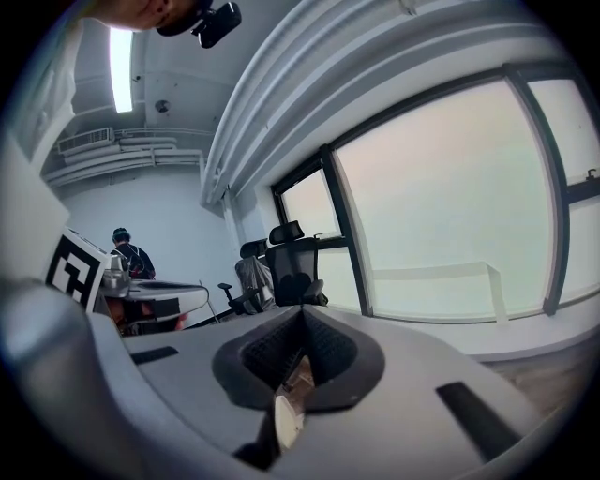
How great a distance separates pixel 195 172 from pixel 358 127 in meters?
2.737

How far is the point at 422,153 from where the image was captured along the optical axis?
0.724 m

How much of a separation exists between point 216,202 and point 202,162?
2.481 ft

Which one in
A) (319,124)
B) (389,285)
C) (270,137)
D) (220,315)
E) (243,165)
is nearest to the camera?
(319,124)

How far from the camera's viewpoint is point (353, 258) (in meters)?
1.216

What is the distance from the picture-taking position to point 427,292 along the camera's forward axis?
864mm

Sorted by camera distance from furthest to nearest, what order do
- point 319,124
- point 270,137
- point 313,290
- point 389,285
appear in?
1. point 270,137
2. point 389,285
3. point 319,124
4. point 313,290

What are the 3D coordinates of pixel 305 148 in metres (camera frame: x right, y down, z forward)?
(0.038, -0.793, 1.178)

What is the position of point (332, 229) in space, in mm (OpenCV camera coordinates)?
(320, -60, 1424)

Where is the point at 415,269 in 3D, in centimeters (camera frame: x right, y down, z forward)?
(90.4, 27.2, 92.0)

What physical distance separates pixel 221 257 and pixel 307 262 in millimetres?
1865

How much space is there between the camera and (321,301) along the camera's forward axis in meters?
0.858

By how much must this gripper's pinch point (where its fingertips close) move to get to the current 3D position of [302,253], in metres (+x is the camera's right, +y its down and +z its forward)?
(0.018, 0.108, 1.111)

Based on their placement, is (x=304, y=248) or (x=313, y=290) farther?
(x=304, y=248)

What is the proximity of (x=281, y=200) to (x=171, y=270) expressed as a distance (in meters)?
2.090

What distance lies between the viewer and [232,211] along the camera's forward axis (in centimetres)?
216.3

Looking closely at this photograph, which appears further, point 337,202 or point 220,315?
point 220,315

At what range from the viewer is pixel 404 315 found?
1.011 metres

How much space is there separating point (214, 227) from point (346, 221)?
2.256 metres

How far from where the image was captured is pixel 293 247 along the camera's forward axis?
1.256 m

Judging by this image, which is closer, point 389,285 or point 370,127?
point 370,127

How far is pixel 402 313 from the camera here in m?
1.028

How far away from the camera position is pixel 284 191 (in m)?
1.772

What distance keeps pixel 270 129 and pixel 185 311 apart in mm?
1453

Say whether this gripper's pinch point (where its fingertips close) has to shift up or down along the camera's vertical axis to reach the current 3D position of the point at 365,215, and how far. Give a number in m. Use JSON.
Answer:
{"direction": "up", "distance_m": 0.226}

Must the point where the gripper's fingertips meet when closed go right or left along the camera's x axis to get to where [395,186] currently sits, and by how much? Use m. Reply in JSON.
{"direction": "right", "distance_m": 0.722}

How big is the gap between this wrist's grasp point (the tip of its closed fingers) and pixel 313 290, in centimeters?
72.7
